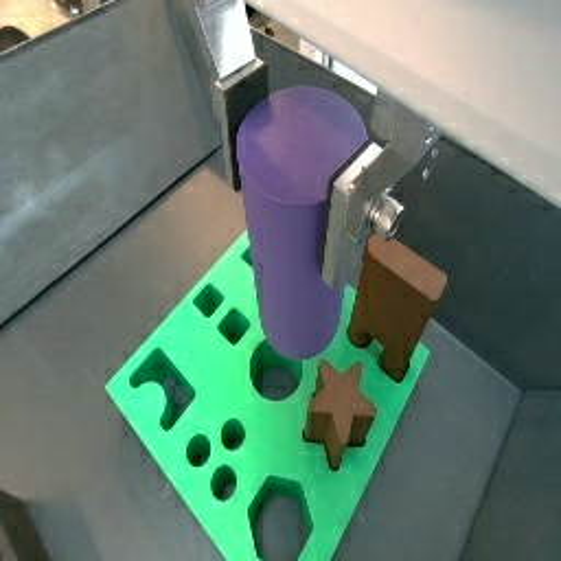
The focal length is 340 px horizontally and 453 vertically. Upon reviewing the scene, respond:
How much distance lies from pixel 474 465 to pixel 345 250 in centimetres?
31.6

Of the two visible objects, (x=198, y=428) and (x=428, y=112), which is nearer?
(x=428, y=112)

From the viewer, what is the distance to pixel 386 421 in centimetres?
31.1

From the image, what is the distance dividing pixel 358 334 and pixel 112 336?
28.9 cm

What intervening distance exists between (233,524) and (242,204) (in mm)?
334

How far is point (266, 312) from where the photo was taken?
0.572ft

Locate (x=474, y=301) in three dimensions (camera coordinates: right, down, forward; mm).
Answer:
(220, 17, 373)

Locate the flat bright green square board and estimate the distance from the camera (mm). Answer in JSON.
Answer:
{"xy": [209, 406], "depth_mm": 320}

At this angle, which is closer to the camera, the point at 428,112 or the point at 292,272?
the point at 428,112

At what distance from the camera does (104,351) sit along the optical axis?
1.324ft

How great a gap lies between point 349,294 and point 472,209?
138 millimetres

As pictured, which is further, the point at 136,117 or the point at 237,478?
the point at 136,117

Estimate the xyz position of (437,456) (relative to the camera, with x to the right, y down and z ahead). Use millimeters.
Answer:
(165, 135, 344)

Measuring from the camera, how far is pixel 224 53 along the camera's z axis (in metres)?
0.125

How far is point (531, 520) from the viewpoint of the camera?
28.7 centimetres

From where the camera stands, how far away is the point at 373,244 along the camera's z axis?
27.6cm

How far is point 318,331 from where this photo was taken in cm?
17.7

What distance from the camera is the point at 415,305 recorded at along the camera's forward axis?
265 mm
